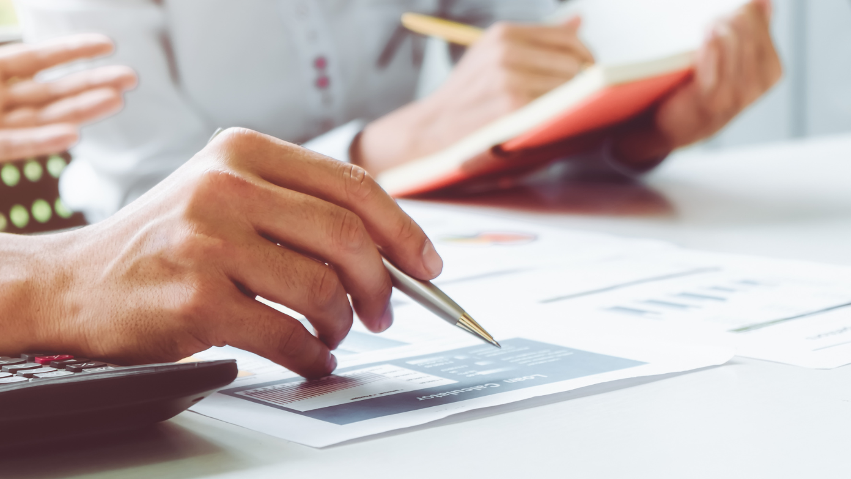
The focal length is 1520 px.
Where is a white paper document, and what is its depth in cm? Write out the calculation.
Position in the image: (436, 385)
Edge pixels: (192, 408), (727, 352)
Apparent span = √((727 - 192)² + (408 - 352)²) = 538 px
Real span ≈ 19.7 cm
Depth = focal length · real span / apparent span = 1520 · 19.7 / 538 = 55.7 cm
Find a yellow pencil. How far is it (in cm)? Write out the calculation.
Position in the image: (442, 29)
Edge pixels: (401, 18), (480, 37)
Apparent span = √((480 - 401)² + (37 - 18)²) = 81 px
Real span ≈ 5.4 cm
Depth = focal length · real span / apparent span = 1520 · 5.4 / 81 = 101.3 cm
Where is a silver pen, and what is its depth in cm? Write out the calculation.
Position in the image: (430, 297)
Edge pixels: (209, 137), (501, 346)
Apparent span = √((501 - 209)² + (346 - 137)²) = 359 px
Real span ≈ 13.1 cm
Depth = focal length · real span / apparent span = 1520 · 13.1 / 359 = 55.5 cm
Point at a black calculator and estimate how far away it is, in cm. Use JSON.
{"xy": [10, 399], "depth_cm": 48.8}
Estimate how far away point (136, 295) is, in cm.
54.8
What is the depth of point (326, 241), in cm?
54.7
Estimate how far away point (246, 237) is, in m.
0.547
